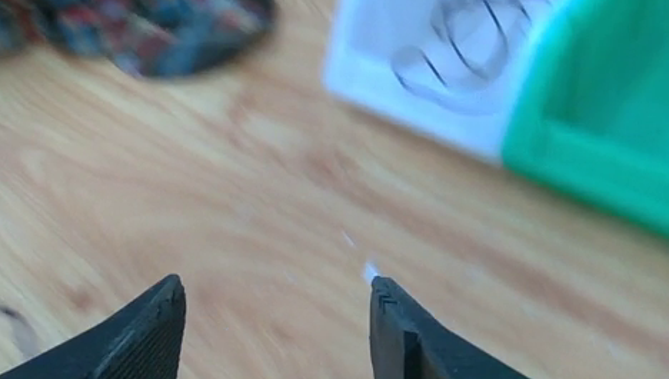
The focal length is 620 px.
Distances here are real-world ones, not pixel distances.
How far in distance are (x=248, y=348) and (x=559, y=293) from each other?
160mm

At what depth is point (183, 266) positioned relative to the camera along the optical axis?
0.359m

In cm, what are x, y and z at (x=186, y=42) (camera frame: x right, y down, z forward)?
(-11.1, -10.9, 45.6)

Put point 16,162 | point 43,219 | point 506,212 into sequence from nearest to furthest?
point 506,212, point 43,219, point 16,162

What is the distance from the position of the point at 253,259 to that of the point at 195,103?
0.147 metres

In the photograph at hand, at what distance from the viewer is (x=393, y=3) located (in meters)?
0.389

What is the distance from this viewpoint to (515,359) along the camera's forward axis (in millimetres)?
290

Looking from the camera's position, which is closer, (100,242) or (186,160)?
(100,242)

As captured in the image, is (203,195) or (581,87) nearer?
(581,87)

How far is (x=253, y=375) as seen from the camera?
0.310m

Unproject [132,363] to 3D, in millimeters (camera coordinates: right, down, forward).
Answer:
(-33, 28, 97)

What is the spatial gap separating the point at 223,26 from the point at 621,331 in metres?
0.324

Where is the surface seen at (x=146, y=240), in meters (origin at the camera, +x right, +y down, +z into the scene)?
(-0.117, 0.032, 0.376)

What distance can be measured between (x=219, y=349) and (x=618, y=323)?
0.197 meters

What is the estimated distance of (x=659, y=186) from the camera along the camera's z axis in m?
0.283

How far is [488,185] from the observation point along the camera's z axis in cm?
35.1

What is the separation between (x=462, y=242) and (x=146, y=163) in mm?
220

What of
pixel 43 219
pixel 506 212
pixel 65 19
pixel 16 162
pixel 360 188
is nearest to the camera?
pixel 506 212

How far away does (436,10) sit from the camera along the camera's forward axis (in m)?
0.435

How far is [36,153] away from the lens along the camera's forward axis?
1.461 ft

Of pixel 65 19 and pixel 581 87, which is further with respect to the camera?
pixel 65 19

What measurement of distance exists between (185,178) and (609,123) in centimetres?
26.0

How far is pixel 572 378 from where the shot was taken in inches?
11.01
